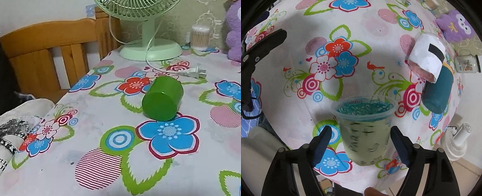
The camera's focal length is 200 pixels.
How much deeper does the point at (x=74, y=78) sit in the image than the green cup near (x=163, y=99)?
0.523m
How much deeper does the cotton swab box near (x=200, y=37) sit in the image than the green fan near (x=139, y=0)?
0.140m
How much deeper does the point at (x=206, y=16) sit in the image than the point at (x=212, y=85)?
0.181m
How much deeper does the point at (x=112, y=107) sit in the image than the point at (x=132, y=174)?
0.121m
